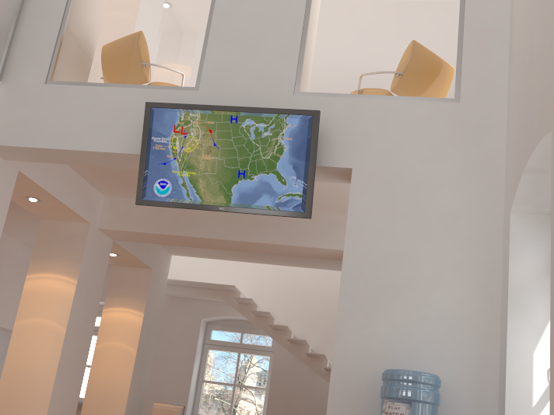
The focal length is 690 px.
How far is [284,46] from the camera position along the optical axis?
573 cm

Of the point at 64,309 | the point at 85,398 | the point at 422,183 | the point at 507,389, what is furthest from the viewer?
the point at 85,398

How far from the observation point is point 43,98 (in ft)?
19.5

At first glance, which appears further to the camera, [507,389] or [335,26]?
[335,26]

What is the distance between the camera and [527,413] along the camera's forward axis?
13.9ft

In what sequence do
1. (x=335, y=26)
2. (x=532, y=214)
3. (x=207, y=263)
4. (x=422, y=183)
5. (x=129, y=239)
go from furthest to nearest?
(x=207, y=263), (x=129, y=239), (x=335, y=26), (x=422, y=183), (x=532, y=214)

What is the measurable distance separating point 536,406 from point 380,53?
115 inches

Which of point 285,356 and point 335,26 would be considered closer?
point 335,26

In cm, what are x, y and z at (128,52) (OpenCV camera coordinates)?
(-129, -135, 598)

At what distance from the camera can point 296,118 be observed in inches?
205

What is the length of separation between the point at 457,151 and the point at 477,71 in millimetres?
693

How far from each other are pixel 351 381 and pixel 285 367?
6.60 m

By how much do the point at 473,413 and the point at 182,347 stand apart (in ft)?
25.0

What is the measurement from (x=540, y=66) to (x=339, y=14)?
7.37ft

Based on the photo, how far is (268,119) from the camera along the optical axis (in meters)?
5.25

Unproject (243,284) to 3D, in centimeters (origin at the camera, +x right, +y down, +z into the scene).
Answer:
(-58, 132, 1176)

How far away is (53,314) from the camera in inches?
302

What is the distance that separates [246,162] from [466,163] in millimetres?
1652

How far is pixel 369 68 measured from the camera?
556 centimetres

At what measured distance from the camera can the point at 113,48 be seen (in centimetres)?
601

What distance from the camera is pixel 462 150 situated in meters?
5.19

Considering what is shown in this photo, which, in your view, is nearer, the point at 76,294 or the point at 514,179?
the point at 514,179

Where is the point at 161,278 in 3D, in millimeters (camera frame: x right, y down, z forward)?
(-1749, 1077, 10448)
